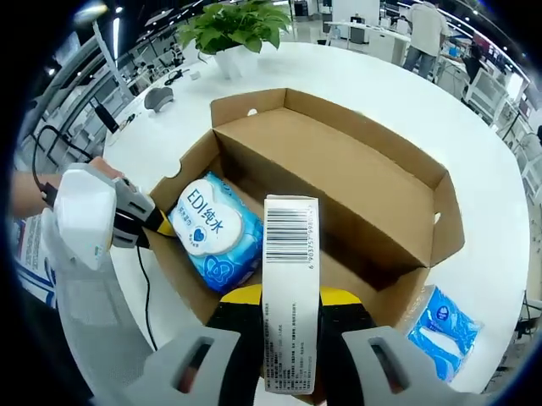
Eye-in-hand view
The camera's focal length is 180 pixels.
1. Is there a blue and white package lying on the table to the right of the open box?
Yes, there is.
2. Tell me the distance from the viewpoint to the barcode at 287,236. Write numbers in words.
nine centimetres
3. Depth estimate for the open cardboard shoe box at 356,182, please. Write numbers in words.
seventeen centimetres
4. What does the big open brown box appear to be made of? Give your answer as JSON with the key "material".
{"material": "cardboard"}
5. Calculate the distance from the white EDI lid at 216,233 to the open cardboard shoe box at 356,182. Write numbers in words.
fifteen centimetres
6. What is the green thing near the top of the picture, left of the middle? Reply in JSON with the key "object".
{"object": "potted plant"}
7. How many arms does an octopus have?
Eight arms
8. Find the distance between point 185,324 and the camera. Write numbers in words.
nineteen centimetres
